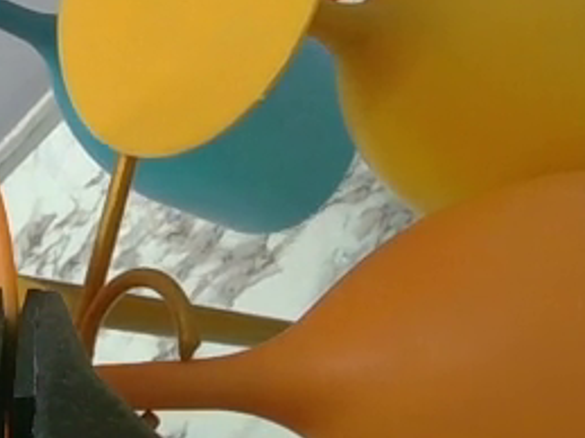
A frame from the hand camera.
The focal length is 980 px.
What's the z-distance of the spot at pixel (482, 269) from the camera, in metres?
~0.177 m
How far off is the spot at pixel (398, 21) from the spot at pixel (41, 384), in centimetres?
~15.1 cm
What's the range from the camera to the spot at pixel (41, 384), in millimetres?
~100 mm
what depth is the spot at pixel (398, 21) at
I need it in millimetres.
~228 mm
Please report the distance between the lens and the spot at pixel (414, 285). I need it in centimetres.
~17.7 cm
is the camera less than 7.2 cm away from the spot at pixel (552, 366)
no
